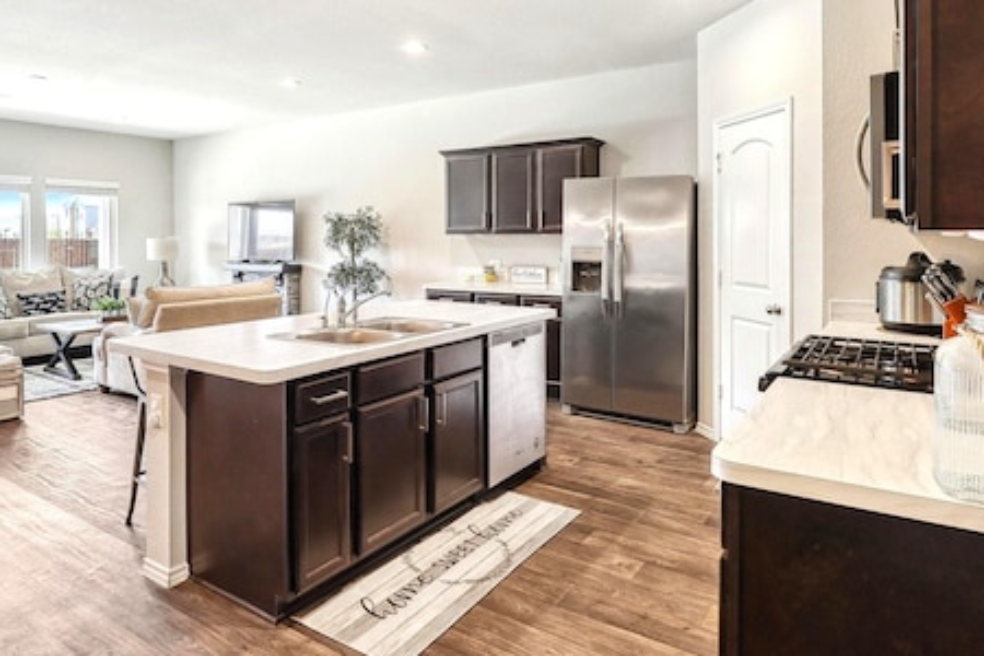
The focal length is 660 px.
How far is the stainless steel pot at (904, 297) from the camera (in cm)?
262.3
